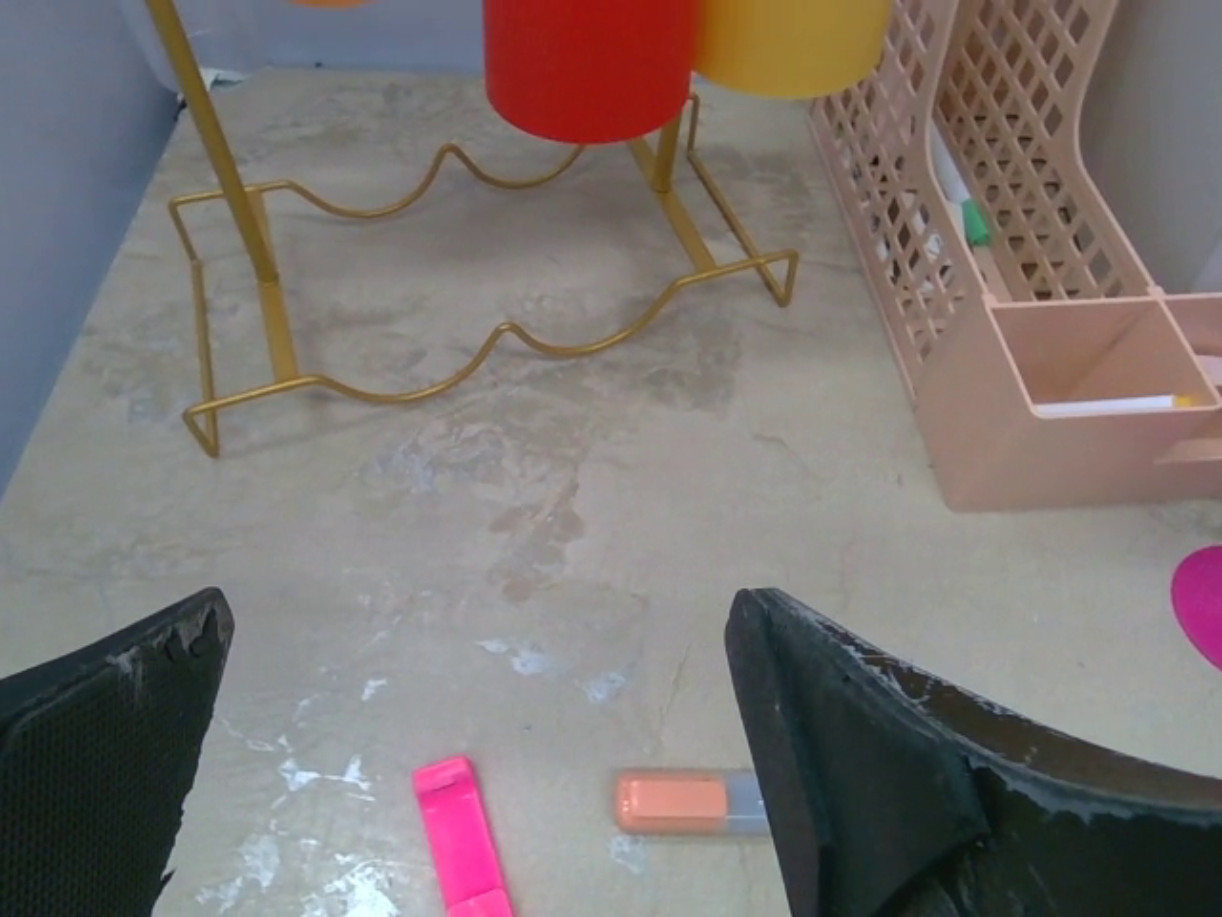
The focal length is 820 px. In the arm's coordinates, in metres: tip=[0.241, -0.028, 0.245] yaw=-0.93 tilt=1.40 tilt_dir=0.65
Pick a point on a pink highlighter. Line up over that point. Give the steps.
Pink highlighter: at (445, 782)
Going straight down, the gripper lands at: (535, 824)
Gap right in the image ≈ -0.037 m
Gap up in the image ≈ 0.014 m
Image right, in the arm's axes = (cos(yaw), sin(yaw)) = (cos(-0.93), sin(-0.93)) = (0.598, -0.802)
Image up, in the arm's axes = (-sin(yaw), cos(yaw)) = (0.802, 0.598)
Move = gap right · image right + gap up · image up = -0.037 · (0.598, -0.802) + 0.014 · (0.802, 0.598) = (-0.011, 0.038) m
Goal = tip + move = (0.241, -0.028) + (-0.011, 0.038) = (0.230, 0.010) m
Length of the move = √((-0.011)² + 0.038²) = 0.040 m
Lined up to begin with (within 0.02 m)? 0.040 ≥ 0.02, so no
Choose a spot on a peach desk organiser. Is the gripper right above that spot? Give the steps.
Peach desk organiser: at (1035, 323)
Going straight down, the gripper lands at: (535, 824)
Gap right in the image ≈ 0.240 m
Gap up in the image ≈ 0.206 m
Image right, in the arm's axes = (cos(yaw), sin(yaw)) = (cos(-0.93), sin(-0.93)) = (0.598, -0.802)
Image up, in the arm's axes = (-sin(yaw), cos(yaw)) = (0.802, 0.598)
Move = gap right · image right + gap up · image up = 0.240 · (0.598, -0.802) + 0.206 · (0.802, 0.598) = (0.309, -0.069) m
Goal = tip + move = (0.241, -0.028) + (0.309, -0.069) = (0.550, -0.097) m
Length of the move = √(0.309² + (-0.069)²) = 0.317 m
Lined up (within 0.02 m)? 0.317 ≥ 0.02, so no
